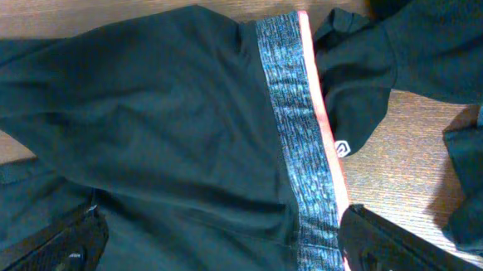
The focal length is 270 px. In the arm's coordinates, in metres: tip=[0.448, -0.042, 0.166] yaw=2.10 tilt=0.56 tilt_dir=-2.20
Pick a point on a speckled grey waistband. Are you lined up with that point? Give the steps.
Speckled grey waistband: pixel (278, 29)
Spot straight below the gripper: (264, 172)
Error right in the picture: about 0.015 m
Error up in the picture: about 0.125 m
Picture right, in the arm's axes = (cos(yaw), sin(yaw)) = (cos(2.10), sin(2.10)) = (-0.505, 0.863)
Picture up, in the arm's axes = (-sin(yaw), cos(yaw)) = (-0.863, -0.505)
Move = error right * picture right + error up * picture up = 0.015 * (-0.505, 0.863) + 0.125 * (-0.863, -0.505) = (-0.115, -0.050) m
Goal = tip + move = (0.448, -0.042) + (-0.115, -0.050) = (0.333, -0.092) m
Distance to move = sqrt((-0.115)^2 + (-0.050)^2) = 0.125 m
Lined up (within 0.02 m)? 0.125 >= 0.02, so no
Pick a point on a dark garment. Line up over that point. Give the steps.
Dark garment: pixel (138, 101)
Spot straight below the gripper: (264, 172)
Error right in the picture: about -0.136 m
Error up in the picture: about 0.070 m
Picture right, in the arm's axes = (cos(yaw), sin(yaw)) = (cos(2.10), sin(2.10)) = (-0.505, 0.863)
Picture up, in the arm's axes = (-sin(yaw), cos(yaw)) = (-0.863, -0.505)
Move = error right * picture right + error up * picture up = -0.136 * (-0.505, 0.863) + 0.070 * (-0.863, -0.505) = (0.008, -0.153) m
Goal = tip + move = (0.448, -0.042) + (0.008, -0.153) = (0.456, -0.195) m
Distance to move = sqrt(0.008^2 + (-0.153)^2) = 0.153 m
Lined up before the move (within 0.02 m)? 0.153 >= 0.02, so no
